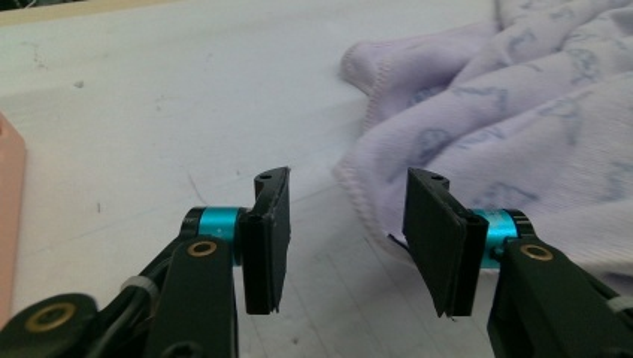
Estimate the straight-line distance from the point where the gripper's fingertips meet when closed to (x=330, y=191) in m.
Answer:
0.05

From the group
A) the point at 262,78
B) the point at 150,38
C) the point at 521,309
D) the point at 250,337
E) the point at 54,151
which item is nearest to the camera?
the point at 521,309

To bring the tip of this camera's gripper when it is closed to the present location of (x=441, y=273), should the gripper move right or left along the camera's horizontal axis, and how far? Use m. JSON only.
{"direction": "right", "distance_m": 0.021}

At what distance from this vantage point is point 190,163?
171 millimetres

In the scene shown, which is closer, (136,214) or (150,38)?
(136,214)

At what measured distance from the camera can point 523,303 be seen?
6.0cm

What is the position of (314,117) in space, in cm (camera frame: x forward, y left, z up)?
(20.0, 0.2, 3.8)

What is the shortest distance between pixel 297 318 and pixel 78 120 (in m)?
0.17

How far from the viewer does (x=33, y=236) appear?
0.14 meters

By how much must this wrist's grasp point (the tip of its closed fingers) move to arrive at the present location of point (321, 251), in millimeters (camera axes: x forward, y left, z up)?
(32, 7, -25)

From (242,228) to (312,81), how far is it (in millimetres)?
167

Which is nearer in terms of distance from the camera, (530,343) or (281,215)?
(530,343)

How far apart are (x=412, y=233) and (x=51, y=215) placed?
0.16m

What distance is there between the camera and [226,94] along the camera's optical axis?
0.21 metres

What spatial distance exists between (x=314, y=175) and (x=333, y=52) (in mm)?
120

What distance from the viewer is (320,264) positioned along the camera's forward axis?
0.465 feet

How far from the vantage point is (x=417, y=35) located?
270mm

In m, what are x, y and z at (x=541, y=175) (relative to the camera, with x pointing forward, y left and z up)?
(0.130, -0.091, 0.002)

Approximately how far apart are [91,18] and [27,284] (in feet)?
0.71

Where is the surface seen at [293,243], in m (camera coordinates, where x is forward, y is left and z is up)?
(0.147, 0.011, -0.029)

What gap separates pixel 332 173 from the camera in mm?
173

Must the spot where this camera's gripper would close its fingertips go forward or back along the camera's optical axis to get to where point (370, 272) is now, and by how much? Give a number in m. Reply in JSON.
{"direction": "forward", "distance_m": 0.028}

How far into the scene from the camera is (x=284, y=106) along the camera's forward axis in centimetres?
20.4

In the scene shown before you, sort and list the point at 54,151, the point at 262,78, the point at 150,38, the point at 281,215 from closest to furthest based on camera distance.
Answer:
the point at 281,215 < the point at 54,151 < the point at 262,78 < the point at 150,38

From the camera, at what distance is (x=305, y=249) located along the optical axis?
14.6 cm

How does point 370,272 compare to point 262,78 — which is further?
point 262,78

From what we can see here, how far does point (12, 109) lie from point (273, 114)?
0.15m
